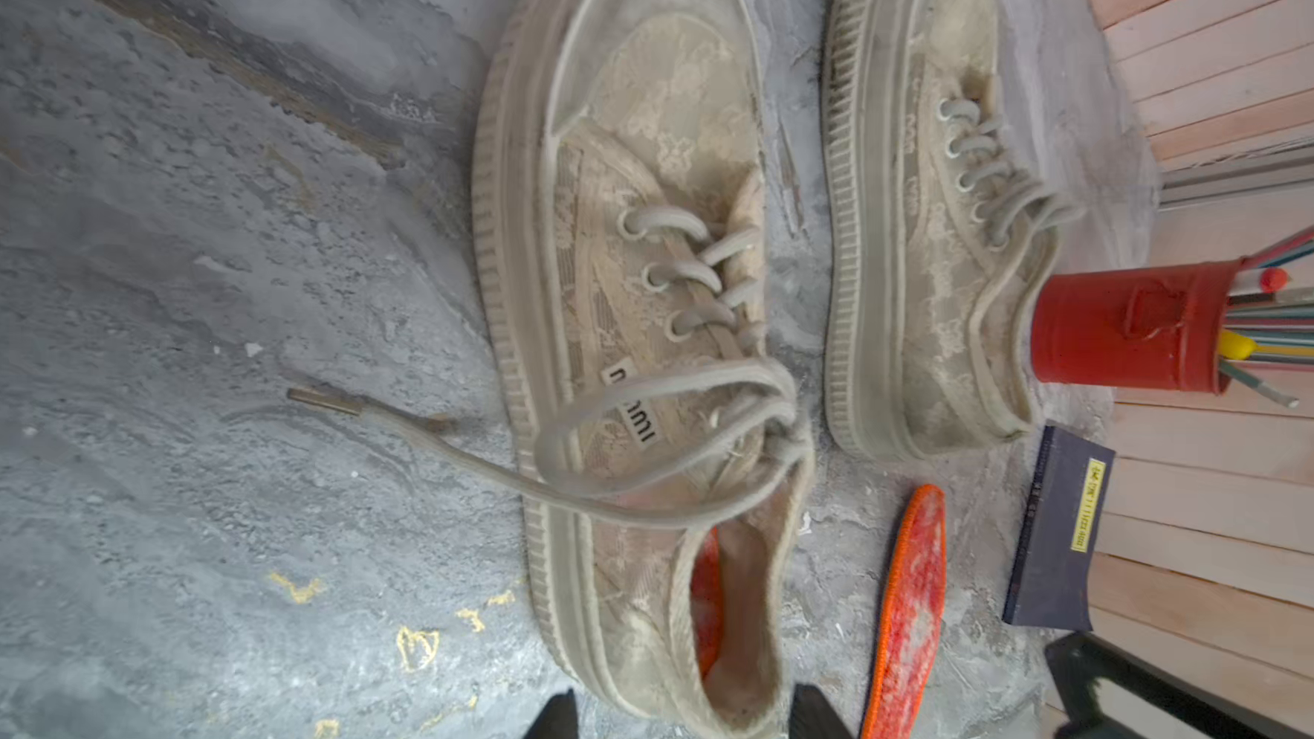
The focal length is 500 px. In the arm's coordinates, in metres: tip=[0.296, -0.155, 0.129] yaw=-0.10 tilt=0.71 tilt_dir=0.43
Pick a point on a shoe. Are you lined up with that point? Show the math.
Shoe: pixel (944, 222)
Going straight down, the gripper lands at: (503, 539)
Error right in the picture ≈ 0.185 m
Error up in the picture ≈ 0.118 m
Picture right, in the arm's axes = (cos(yaw), sin(yaw)) = (cos(-0.10), sin(-0.10)) = (0.995, -0.100)
Picture up, in the arm's axes = (-sin(yaw), cos(yaw)) = (0.100, 0.995)
Move = error right * picture right + error up * picture up = 0.185 * (0.995, -0.100) + 0.118 * (0.100, 0.995) = (0.196, 0.099) m
New position = tip + move = (0.296, -0.155) + (0.196, 0.099) = (0.492, -0.056) m
Length of the move = sqrt(0.196^2 + 0.099^2) = 0.220 m
Lined up (within 0.02 m)? 0.220 >= 0.02, so no
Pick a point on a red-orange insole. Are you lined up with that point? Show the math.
Red-orange insole: pixel (914, 600)
Going straight down, the gripper lands at: (503, 539)
Error right in the picture ≈ 0.274 m
Error up in the picture ≈ -0.096 m
Picture right, in the arm's axes = (cos(yaw), sin(yaw)) = (cos(-0.10), sin(-0.10)) = (0.995, -0.100)
Picture up, in the arm's axes = (-sin(yaw), cos(yaw)) = (0.100, 0.995)
Move = error right * picture right + error up * picture up = 0.274 * (0.995, -0.100) + (-0.096) * (0.100, 0.995) = (0.263, -0.123) m
New position = tip + move = (0.296, -0.155) + (0.263, -0.123) = (0.559, -0.278) m
Length of the move = sqrt(0.263^2 + (-0.123)^2) = 0.290 m
Lined up (within 0.02 m)? 0.290 >= 0.02, so no
